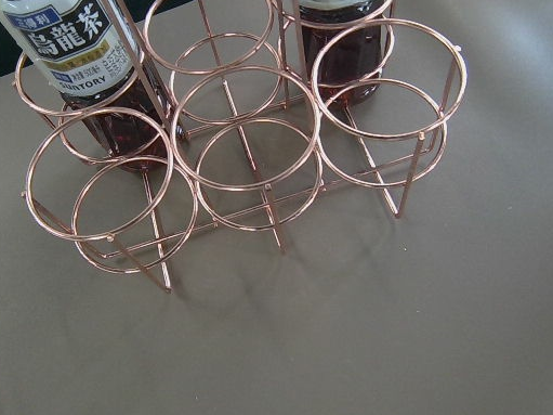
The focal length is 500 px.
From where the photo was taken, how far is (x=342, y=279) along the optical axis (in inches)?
14.28

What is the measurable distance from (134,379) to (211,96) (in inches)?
9.47

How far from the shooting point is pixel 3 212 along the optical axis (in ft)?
1.353

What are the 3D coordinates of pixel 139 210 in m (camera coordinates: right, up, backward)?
(-0.110, -0.003, -0.401)

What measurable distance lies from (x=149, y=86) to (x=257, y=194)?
0.119 m

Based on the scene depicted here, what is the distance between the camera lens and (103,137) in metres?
0.369

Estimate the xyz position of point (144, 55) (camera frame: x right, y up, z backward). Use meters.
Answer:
(-0.084, 0.097, -0.317)

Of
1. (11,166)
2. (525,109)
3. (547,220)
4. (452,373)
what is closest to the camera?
(452,373)

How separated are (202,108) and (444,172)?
0.682 ft

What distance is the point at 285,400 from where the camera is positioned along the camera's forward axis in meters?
0.333

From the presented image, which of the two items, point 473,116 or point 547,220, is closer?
point 547,220

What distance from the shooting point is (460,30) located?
17.41 inches

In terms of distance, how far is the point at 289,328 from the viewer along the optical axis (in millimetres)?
352

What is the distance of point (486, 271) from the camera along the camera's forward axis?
13.98 inches

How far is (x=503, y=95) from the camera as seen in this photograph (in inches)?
16.18

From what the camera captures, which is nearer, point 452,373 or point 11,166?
point 452,373

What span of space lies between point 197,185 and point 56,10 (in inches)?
5.24

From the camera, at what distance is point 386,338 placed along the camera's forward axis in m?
0.343

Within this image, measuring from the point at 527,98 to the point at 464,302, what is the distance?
0.588 ft

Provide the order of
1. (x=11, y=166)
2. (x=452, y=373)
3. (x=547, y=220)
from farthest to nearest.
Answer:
1. (x=11, y=166)
2. (x=547, y=220)
3. (x=452, y=373)

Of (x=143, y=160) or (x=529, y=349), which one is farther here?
(x=143, y=160)

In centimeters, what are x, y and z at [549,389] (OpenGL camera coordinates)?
(17.1, -11.4, -32.1)

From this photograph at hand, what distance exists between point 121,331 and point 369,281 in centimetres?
18.2
